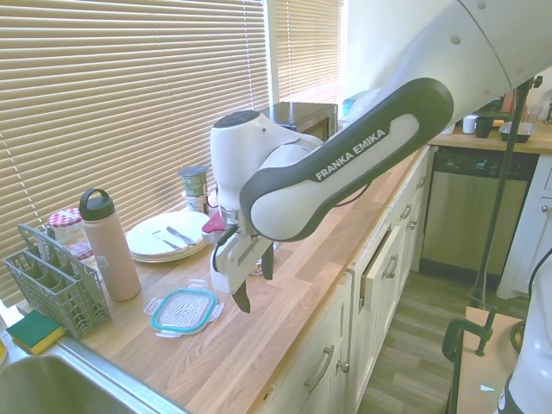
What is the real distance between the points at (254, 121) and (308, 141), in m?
0.08
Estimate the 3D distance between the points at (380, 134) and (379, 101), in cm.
3.6
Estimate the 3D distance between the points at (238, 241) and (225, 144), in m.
0.15
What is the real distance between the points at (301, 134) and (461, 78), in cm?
21.1
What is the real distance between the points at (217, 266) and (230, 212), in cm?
8.2
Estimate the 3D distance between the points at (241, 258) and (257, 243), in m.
0.05
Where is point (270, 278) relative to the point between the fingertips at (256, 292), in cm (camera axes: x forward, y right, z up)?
2.2, 2.6, 2.4
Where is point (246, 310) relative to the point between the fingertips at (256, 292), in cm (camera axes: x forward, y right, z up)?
-4.0, -1.7, -2.1
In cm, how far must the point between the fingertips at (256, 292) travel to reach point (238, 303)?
5.5
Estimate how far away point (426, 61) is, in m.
0.33
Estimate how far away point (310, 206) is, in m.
0.38
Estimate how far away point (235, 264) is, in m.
0.52
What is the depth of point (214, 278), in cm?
52.2
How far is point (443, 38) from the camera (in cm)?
32.4
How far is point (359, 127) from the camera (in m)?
0.34
